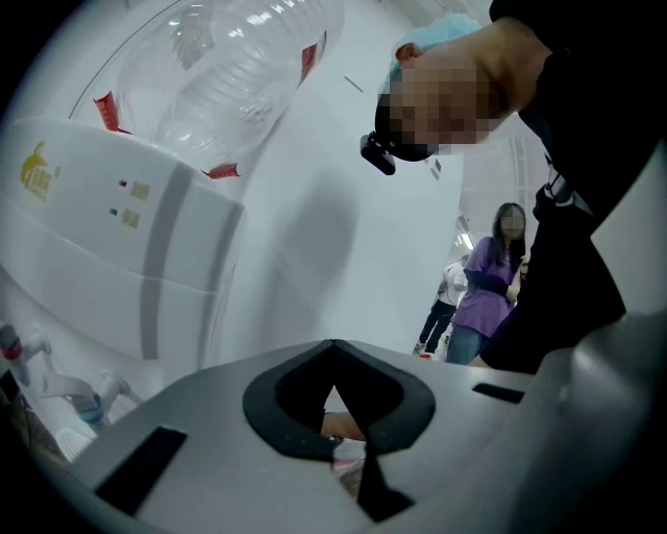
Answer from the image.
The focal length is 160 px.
How far apart are the point at (356, 316) and the point at (439, 267) in real space, point to point? Tell me briefly.
Answer:
From the point at (356, 316) to the point at (439, 267) it is 62.7 cm.
Please report the distance between the lens and the point at (317, 207). Tell me briefly.
Answer:
In camera coordinates, the point at (317, 207) has a depth of 37.2 cm.
camera to the point at (439, 267) longer than camera to the point at (321, 290)?
Answer:
yes
Find the difference in distance from the camera, the point at (356, 316) versus the point at (296, 180). Tell me briefly.
Answer:
The front-to-back separation from the point at (296, 180) back to the point at (356, 316) is 18.5 cm.
How far from the camera would you say the point at (283, 171) is? Tell me briefly.
Answer:
In camera coordinates, the point at (283, 171) has a depth of 31.3 cm.
